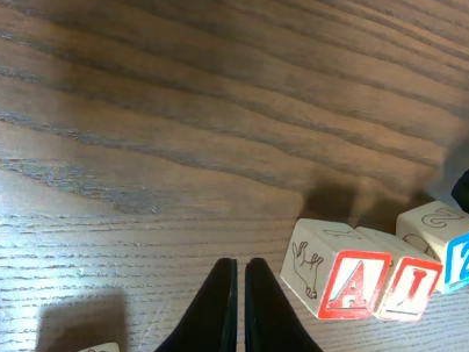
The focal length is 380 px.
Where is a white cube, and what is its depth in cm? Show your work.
Location: (334, 266)
Edges: (286, 256), (381, 287)
Size in the image = sqrt((381 - 286)^2 + (287 - 256)^2) = 100 px
Actual size ≈ 4.1 cm
Distance from the camera = focal length * actual size / size in the image = 380 * 4.1 / 100 = 15.6 cm
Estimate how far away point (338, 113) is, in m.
0.164
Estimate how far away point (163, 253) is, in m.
0.146
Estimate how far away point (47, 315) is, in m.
0.134
